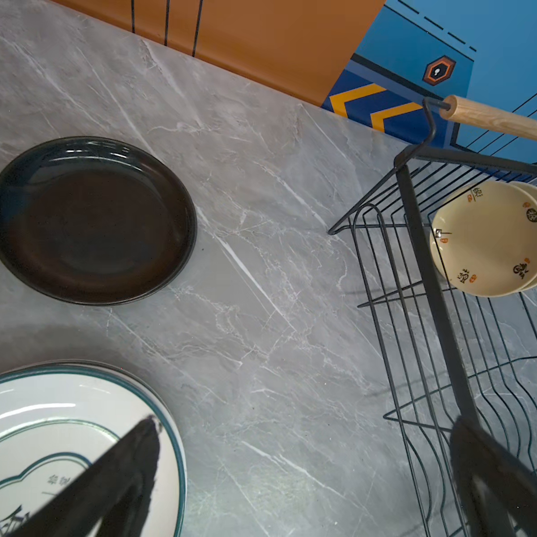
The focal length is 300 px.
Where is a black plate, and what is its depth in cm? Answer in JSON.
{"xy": [91, 222], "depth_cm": 27.5}
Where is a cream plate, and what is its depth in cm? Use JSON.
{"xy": [491, 232], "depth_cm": 43.2}
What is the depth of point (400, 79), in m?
0.47
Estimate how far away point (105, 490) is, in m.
0.07
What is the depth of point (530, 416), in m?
0.48
